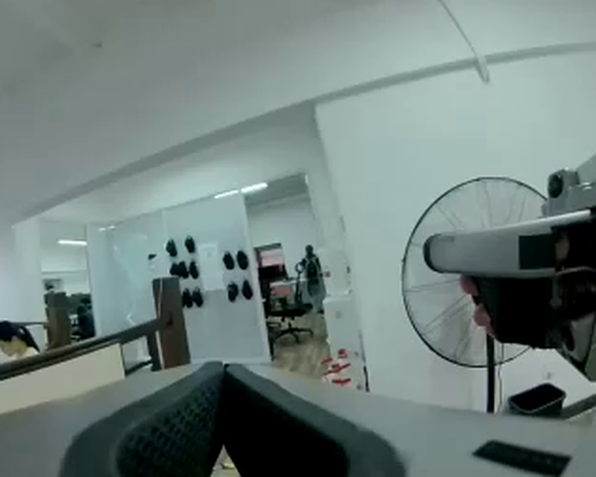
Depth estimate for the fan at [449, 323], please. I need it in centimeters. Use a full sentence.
The fan at [449, 323] is at a depth of 130 centimeters.
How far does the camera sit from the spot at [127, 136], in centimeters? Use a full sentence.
The depth of the spot at [127, 136] is 183 centimeters.
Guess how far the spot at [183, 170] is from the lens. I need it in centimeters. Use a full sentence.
The range from the camera to the spot at [183, 170] is 380 centimeters.
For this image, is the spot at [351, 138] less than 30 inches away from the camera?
No.
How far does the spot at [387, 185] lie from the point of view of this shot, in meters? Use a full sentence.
The spot at [387, 185] has a depth from the camera of 1.62 meters.
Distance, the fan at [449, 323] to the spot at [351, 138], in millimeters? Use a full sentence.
A straight line from the fan at [449, 323] to the spot at [351, 138] would be 1101 millimeters long.
